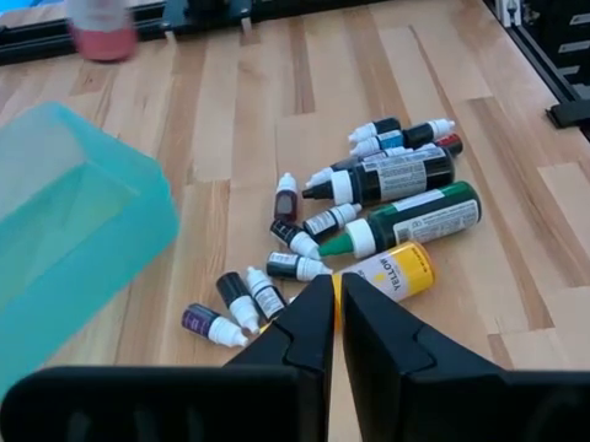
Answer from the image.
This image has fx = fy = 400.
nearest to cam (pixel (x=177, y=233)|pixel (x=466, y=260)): pixel (x=466, y=260)
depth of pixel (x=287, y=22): 539 millimetres
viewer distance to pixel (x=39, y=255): 350 millimetres
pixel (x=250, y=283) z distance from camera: 287 millimetres
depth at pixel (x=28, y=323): 263 millimetres
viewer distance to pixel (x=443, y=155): 309 millimetres
